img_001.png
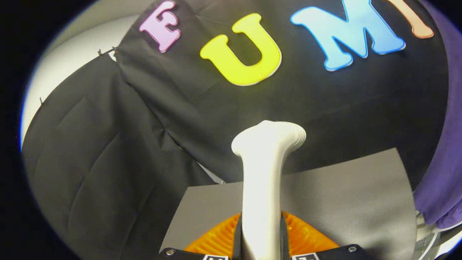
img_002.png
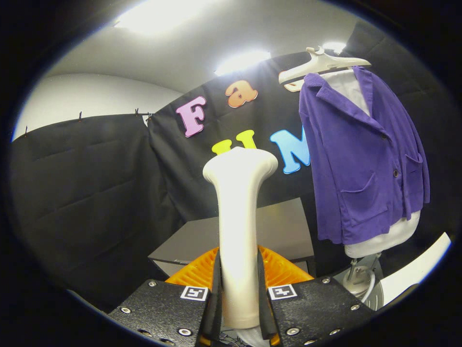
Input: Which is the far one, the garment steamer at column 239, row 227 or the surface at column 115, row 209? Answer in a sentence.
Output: The surface at column 115, row 209 is deeper.
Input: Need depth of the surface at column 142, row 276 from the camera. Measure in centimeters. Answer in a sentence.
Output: The depth is 73.0 cm.
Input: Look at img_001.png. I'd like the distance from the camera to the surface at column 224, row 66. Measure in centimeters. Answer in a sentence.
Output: The camera is 71.7 cm from the surface at column 224, row 66.
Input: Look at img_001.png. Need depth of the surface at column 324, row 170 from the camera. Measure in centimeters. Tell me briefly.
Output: 23.8 cm or so.
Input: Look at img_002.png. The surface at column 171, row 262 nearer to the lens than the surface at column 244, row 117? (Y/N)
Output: Y.
